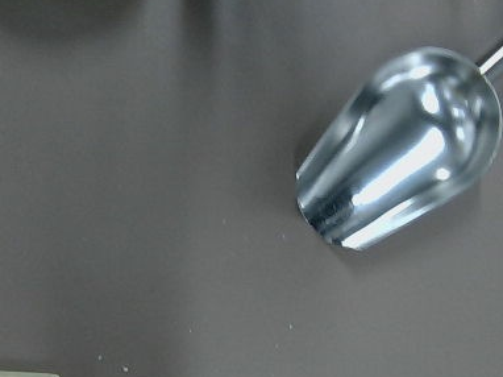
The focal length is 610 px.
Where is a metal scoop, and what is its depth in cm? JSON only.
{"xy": [415, 137], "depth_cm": 41.3}
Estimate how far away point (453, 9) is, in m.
0.45
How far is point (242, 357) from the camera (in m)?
0.43
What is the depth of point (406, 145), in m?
0.41
